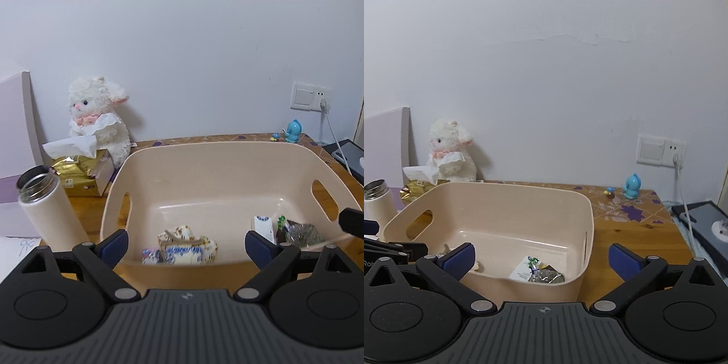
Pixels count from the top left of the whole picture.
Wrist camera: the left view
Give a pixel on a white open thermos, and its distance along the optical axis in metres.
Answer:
(47, 207), 0.210 metres

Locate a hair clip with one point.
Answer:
(179, 240)

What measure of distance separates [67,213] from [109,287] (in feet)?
0.717

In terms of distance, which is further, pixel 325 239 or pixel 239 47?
pixel 239 47

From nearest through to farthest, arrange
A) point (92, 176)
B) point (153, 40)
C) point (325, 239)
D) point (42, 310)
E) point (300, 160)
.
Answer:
point (42, 310), point (325, 239), point (300, 160), point (92, 176), point (153, 40)

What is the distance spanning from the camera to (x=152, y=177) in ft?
1.101

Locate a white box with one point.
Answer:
(263, 228)

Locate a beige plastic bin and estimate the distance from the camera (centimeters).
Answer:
(214, 164), 33.3 centimeters

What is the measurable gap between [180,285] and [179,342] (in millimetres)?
150

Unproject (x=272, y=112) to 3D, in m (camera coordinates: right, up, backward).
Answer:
(0.281, 0.216, -0.581)

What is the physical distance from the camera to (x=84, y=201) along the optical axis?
0.398m

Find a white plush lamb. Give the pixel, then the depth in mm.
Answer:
[97, 120], 423 mm

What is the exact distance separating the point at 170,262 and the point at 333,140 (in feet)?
2.593

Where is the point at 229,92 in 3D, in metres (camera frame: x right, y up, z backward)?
(0.132, 0.252, -0.536)

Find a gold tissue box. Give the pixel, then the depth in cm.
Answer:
(84,172), 39.3 cm

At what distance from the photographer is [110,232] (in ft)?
0.665

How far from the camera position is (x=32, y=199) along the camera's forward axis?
0.648 feet

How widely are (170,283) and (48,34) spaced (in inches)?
24.55

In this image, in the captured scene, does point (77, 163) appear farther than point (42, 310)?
Yes

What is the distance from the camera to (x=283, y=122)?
0.606 meters

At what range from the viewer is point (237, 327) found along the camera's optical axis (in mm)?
44

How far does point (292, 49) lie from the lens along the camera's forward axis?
0.457 metres

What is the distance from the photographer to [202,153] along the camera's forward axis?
0.322 meters
